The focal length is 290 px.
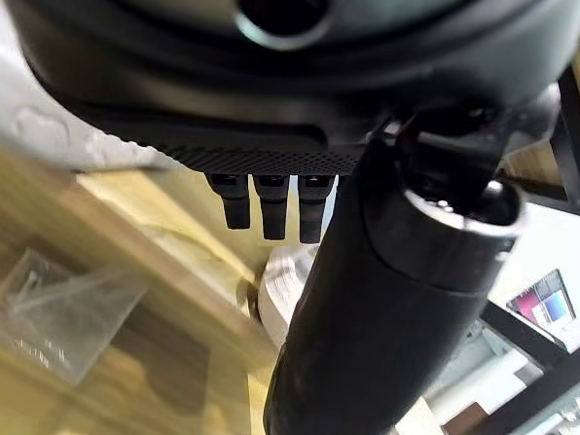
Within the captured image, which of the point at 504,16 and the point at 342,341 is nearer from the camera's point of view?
the point at 504,16

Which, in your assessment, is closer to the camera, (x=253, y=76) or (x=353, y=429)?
(x=253, y=76)

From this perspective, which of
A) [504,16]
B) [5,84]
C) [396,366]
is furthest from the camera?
[5,84]

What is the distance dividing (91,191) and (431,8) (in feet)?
0.582

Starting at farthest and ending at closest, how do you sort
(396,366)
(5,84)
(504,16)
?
(5,84) > (396,366) > (504,16)

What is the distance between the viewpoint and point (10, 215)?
154mm

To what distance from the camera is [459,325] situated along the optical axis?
0.065 m

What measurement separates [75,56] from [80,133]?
0.119 m

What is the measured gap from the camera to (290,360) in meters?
0.088

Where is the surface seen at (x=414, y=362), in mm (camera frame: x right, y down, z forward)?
(30, 35, 69)

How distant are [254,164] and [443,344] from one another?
0.065 m

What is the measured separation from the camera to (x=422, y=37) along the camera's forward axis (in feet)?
0.149

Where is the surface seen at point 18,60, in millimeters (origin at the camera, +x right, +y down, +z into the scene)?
(-116, -67, 131)

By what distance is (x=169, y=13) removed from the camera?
0.146 ft

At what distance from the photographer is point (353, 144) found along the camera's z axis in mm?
64

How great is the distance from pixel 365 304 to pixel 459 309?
0.020 m

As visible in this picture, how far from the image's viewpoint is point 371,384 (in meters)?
0.075

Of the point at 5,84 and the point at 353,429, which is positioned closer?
the point at 353,429

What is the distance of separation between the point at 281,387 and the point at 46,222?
156mm

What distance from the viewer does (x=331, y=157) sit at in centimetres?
7.2

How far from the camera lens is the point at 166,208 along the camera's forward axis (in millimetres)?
207

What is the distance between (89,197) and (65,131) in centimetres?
3.6

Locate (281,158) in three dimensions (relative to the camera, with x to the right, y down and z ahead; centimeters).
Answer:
(-0.2, -1.5, 7.5)
